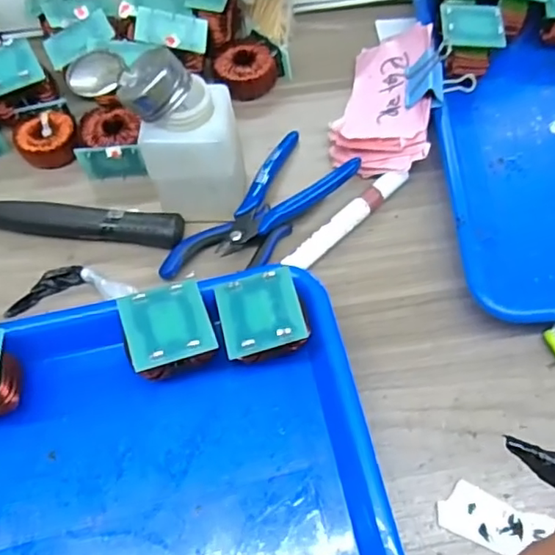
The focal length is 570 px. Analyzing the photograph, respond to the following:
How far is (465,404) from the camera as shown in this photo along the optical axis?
0.33 m

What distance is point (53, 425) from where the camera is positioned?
344 millimetres

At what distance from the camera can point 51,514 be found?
321 mm

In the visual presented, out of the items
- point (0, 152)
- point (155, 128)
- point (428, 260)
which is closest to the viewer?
point (155, 128)

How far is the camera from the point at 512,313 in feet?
1.09

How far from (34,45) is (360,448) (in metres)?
0.38

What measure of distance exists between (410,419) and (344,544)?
3.17 inches

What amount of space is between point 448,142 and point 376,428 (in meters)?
0.21

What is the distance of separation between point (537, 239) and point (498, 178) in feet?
0.19

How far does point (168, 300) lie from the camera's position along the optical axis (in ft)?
1.09

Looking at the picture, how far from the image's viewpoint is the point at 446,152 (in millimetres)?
399

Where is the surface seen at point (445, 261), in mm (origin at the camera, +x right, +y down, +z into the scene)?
(117, -11, 382)

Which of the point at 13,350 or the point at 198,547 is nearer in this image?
the point at 198,547

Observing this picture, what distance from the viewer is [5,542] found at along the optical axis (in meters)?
0.32

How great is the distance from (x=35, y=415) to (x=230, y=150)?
0.643 feet

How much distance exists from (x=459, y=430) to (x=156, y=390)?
182 millimetres

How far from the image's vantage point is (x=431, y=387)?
34.2 centimetres

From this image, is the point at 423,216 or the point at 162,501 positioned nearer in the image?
the point at 162,501

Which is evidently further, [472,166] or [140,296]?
[472,166]

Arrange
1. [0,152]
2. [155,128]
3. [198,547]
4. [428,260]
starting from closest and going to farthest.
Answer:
[198,547], [155,128], [428,260], [0,152]

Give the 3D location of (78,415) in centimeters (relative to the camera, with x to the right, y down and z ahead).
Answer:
(-11.5, 8.2, 34.5)

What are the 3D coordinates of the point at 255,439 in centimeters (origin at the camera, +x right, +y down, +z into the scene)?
(-1.1, 9.5, 33.2)

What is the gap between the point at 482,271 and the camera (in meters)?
0.35
